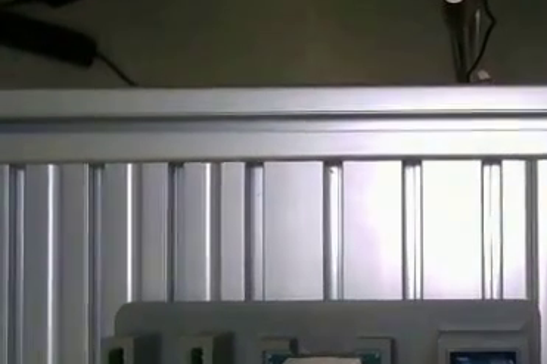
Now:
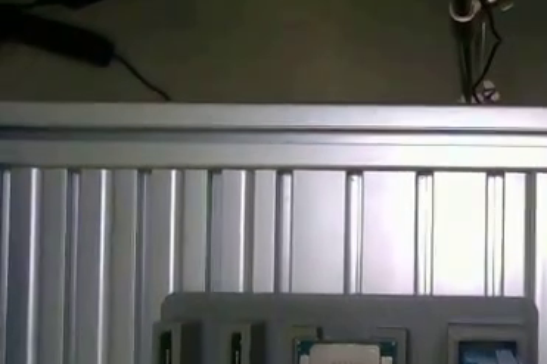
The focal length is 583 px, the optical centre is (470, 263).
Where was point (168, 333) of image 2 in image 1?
[119, 350]
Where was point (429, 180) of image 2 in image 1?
[417, 170]
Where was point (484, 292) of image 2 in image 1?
[481, 295]
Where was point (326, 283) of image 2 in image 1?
[304, 288]
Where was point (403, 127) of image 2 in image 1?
[386, 111]
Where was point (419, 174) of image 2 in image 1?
[406, 164]
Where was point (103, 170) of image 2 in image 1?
[50, 165]
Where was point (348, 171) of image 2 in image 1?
[326, 162]
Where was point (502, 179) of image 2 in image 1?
[499, 167]
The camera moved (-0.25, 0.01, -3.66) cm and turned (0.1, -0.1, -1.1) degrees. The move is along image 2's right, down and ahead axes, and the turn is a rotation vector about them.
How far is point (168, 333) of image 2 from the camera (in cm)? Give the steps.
Same point in image 1: (119, 350)
Lens distortion: small
With the camera's turn undone = (119, 350) rotated by (-0.1, 0.1, 1.1) degrees = (119, 344)
Disparity in x = 119 - 168 = -49 px
Pixels from centre = 119 - 470 = -351 px
Depth = (focal length * move right - pixels from centre * move ahead) / disparity = (583 * (-0.25) - (-351) * (-3.66)) / (-49) = (-145.75 - 1284.66) / (-49) = -1430.41 / (-49) = 29.2 cm
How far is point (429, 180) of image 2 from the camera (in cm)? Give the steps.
Same point in image 1: (417, 170)
Lens distortion: small
With the camera's turn undone = (417, 170) rotated by (-0.1, 0.1, 1.1) degrees = (420, 170)
Disparity in y = 170 - 180 = -10 px
Pixels from centre = 170 - 263 = -93 px
Depth = (focal length * move down - pixels from centre * move ahead) / disparity = (583 * 0.01 - (-93) * (-3.66)) / (-10) = (5.83 - 340.38) / (-10) = -334.55 / (-10) = 33.5 cm
